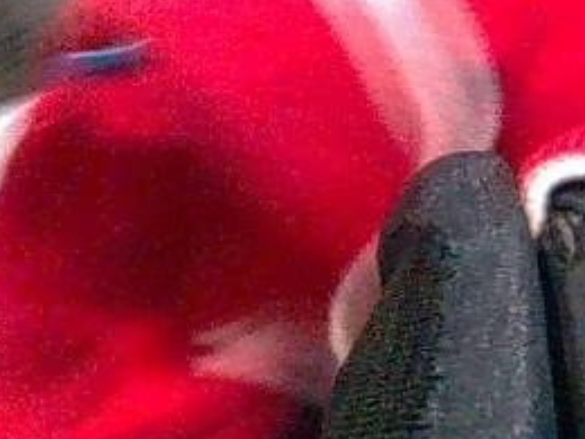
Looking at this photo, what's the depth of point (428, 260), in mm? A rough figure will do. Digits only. 70
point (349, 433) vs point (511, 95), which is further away point (511, 95)
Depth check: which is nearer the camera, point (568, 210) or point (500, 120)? point (568, 210)
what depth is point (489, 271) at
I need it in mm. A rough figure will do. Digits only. 68
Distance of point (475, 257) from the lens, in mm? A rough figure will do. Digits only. 69
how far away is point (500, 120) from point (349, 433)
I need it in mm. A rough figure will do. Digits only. 66
